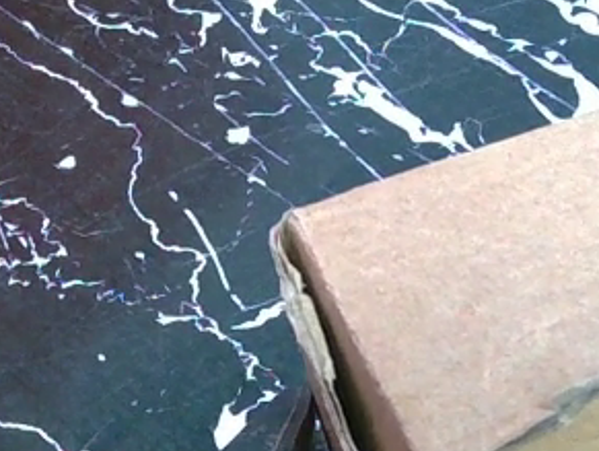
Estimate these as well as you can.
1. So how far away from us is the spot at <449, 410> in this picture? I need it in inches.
3.2 inches
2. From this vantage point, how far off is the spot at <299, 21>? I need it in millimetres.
260 millimetres
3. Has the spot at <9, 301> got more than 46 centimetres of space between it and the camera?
no
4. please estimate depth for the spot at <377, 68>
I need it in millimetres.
246 millimetres
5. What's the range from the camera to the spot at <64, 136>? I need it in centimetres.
24.2 centimetres
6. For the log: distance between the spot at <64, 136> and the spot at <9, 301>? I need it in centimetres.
5.4 centimetres
